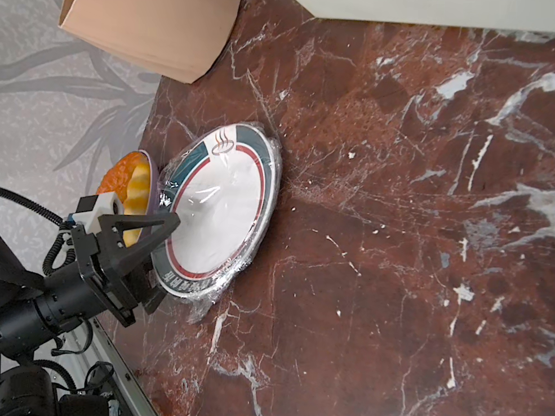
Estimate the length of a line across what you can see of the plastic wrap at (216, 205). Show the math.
True size ≈ 19.0 cm
Edges: (206, 311), (225, 126)
Apparent size = √((225 - 206)² + (311 - 126)²) = 186 px
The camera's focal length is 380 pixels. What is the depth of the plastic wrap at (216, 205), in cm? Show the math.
Depth = focal length × true size / apparent size = 380 × 19.0 / 186 = 38.8 cm
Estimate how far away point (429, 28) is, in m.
0.27
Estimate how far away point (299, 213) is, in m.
0.33
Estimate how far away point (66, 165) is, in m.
0.70
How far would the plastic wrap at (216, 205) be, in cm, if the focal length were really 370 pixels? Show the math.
Depth = focal length × true size / apparent size = 370 × 19.0 / 186 = 37.8 cm
